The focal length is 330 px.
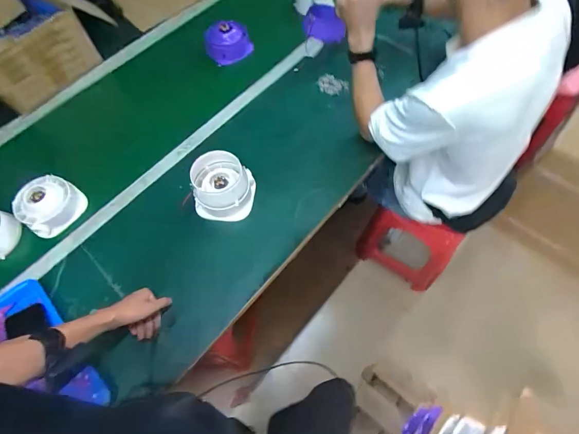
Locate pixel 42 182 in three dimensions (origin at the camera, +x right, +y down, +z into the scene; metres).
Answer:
(-0.578, -0.081, 0.772)

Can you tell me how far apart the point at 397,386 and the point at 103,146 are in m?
1.314

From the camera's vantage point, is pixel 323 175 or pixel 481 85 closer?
pixel 481 85

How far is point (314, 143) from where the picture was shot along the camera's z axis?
0.933m

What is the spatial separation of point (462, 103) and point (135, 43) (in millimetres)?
953

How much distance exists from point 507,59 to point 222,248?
0.829 meters

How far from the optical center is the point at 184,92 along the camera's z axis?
117.1 cm

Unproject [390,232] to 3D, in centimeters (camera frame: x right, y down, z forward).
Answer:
(46.0, 6.9, 150.0)

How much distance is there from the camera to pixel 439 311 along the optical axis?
127.7 cm

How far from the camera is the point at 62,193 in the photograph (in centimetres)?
78.0

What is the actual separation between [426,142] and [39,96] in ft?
3.280

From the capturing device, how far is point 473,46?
0.585 metres

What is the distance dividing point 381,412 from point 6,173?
4.712ft

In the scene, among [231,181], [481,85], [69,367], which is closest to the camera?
[69,367]

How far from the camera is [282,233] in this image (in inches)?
39.53

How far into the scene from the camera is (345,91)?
94.5 cm

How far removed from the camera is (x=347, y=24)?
0.753 m

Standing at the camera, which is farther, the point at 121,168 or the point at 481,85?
the point at 121,168

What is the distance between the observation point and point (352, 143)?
2.975ft

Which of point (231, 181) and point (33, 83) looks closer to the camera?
point (231, 181)

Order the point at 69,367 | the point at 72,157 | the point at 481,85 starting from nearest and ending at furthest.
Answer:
the point at 69,367
the point at 481,85
the point at 72,157

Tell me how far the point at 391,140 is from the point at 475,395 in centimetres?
84.6

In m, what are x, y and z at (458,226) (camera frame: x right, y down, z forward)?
(0.525, 0.029, 1.021)
